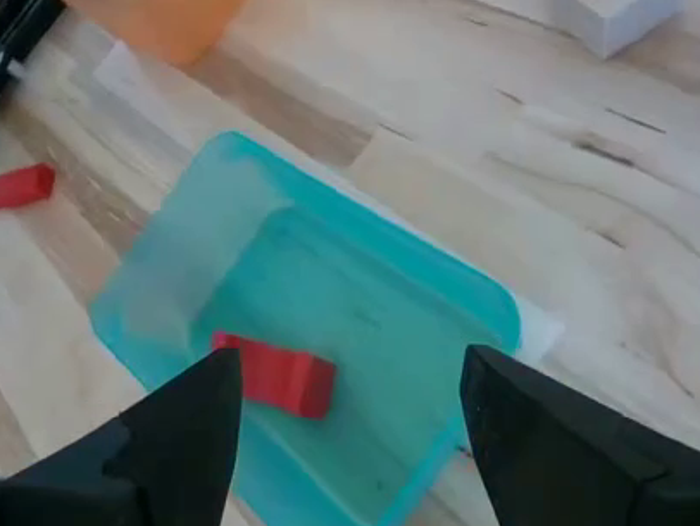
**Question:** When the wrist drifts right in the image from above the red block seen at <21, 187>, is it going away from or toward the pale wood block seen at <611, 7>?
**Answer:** toward

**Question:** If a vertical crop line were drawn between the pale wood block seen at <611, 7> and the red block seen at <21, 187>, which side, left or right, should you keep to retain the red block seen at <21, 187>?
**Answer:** left

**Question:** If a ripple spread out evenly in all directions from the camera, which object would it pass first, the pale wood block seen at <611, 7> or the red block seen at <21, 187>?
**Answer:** the pale wood block

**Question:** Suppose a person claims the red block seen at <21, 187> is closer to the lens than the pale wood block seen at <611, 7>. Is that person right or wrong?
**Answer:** wrong

